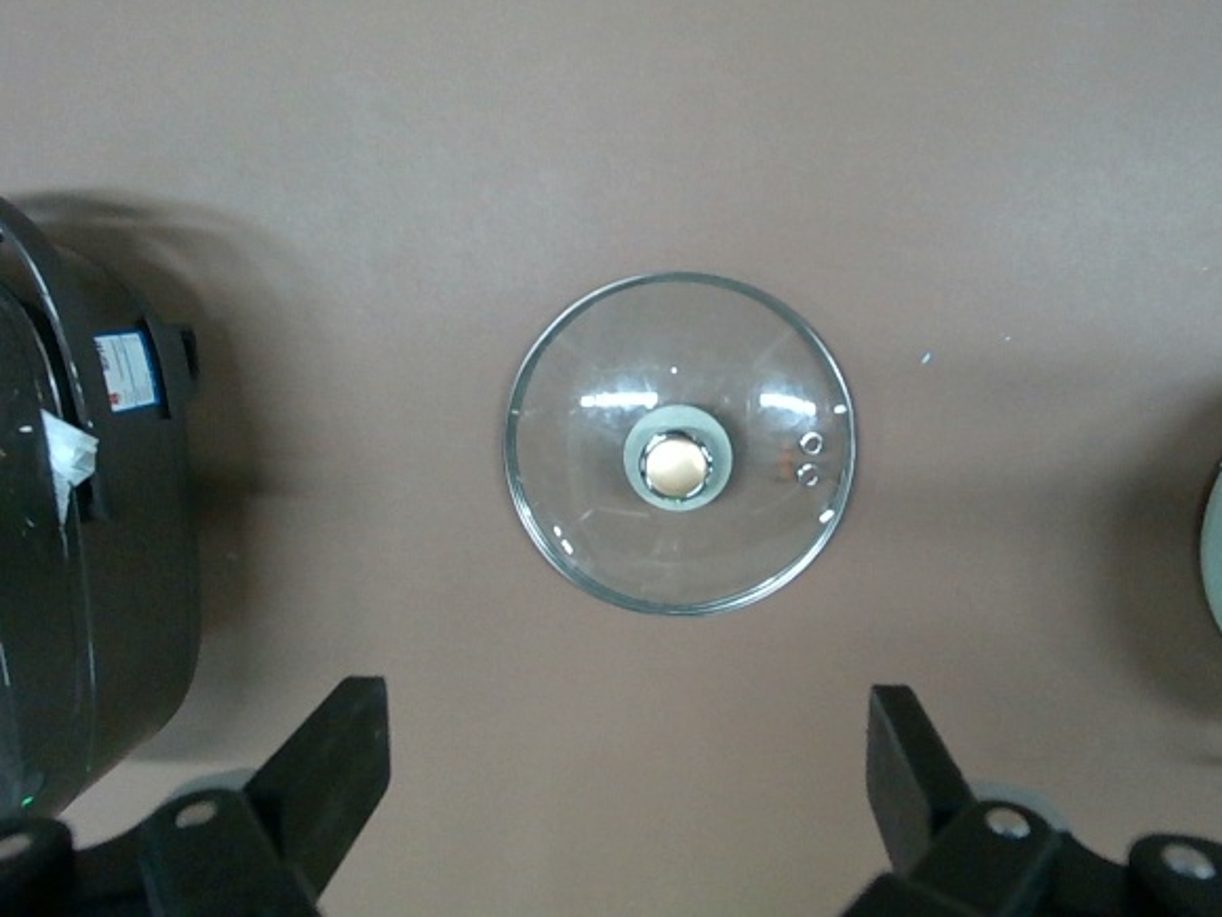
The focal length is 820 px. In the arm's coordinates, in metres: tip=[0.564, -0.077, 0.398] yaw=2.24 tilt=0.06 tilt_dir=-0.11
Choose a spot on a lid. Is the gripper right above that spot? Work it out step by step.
Lid: at (681, 433)
Spot straight below the gripper: (686, 451)
Offset right in the image ≈ -0.003 m
Offset up in the image ≈ 0.010 m
Image right, in the arm's axes = (cos(yaw), sin(yaw)) = (cos(2.24), sin(2.24)) = (-0.620, 0.784)
Image up, in the arm's axes = (-sin(yaw), cos(yaw)) = (-0.784, -0.620)
Move = offset right × image right + offset up × image up = -0.003 × (-0.620, 0.784) + 0.010 × (-0.784, -0.620) = (-0.006, -0.009) m
Target = tip + move = (0.564, -0.077) + (-0.006, -0.009) = (0.558, -0.086) m
Distance to move = √((-0.006)² + (-0.009)²) = 0.011 m
Lined up (within 0.02 m)? 0.011 < 0.02, so yes
